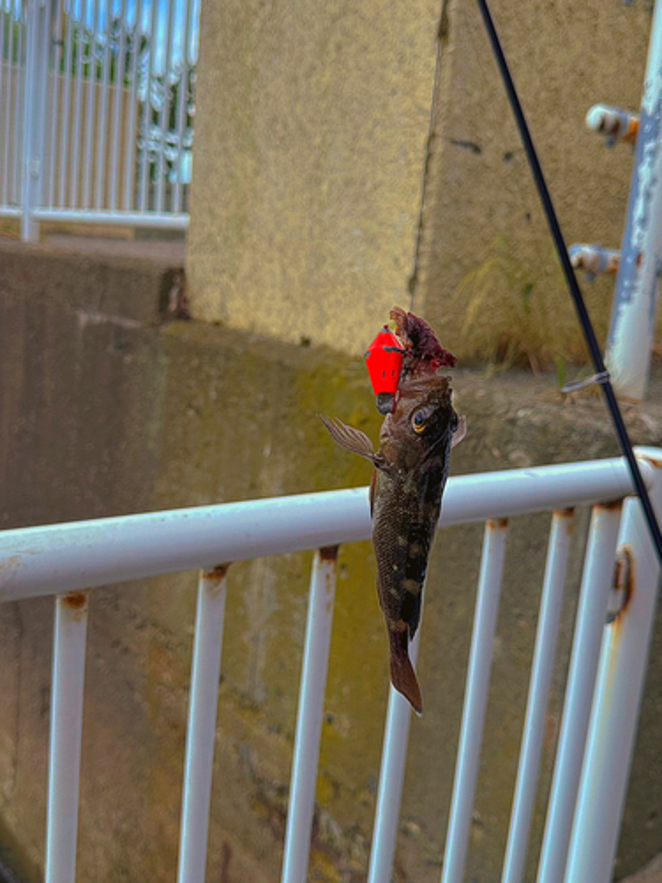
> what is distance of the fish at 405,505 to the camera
About 57.2 centimetres.
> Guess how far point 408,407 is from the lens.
About 56.2 centimetres.
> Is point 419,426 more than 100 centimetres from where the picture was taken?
Nope.
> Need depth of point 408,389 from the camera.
About 56.2 centimetres.
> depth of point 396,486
About 57.0 centimetres.
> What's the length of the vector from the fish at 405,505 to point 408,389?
About 5.0 centimetres.
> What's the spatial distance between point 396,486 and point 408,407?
About 3.5 centimetres.
